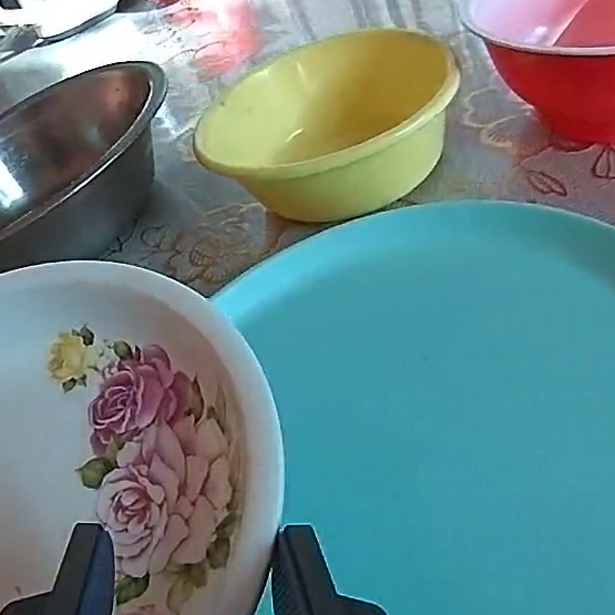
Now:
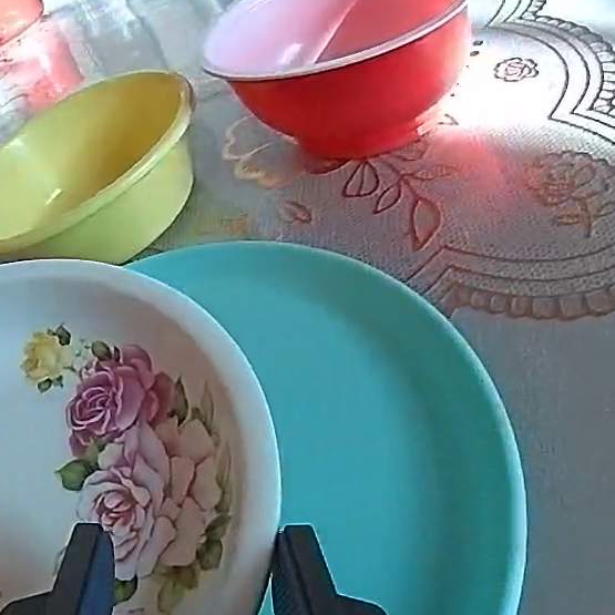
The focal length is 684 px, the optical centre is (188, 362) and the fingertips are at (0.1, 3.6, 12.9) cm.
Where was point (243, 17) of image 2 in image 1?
out of view
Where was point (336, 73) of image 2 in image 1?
[596, 60]
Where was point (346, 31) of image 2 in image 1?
[580, 23]
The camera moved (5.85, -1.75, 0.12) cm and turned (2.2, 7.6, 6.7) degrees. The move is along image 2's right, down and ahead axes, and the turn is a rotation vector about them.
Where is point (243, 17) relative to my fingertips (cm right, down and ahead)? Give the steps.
In image 1: out of view, so can't triangulate
Estimated depth ≈ 26.7 cm
Right of the camera ≈ 2.3 cm
Down from the camera ≈ -14.9 cm
From the fingertips = (right, down, depth) - fingertips = (2.3, -14.9, 26.7) - (0.1, 3.6, 12.9) = (2.2, -18.5, 13.8) cm
Between the fingers? no
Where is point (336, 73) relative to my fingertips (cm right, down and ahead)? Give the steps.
In image 1: (596, 60)
Lens distortion: too large to triangulate
Estimated depth ≈ 20.3 cm
Right of the camera ≈ 4.8 cm
Down from the camera ≈ -9.3 cm
From the fingertips = (right, down, depth) - fingertips = (4.8, -9.3, 20.3) - (0.1, 3.6, 12.9) = (4.7, -12.9, 7.4) cm
Between the fingers? no
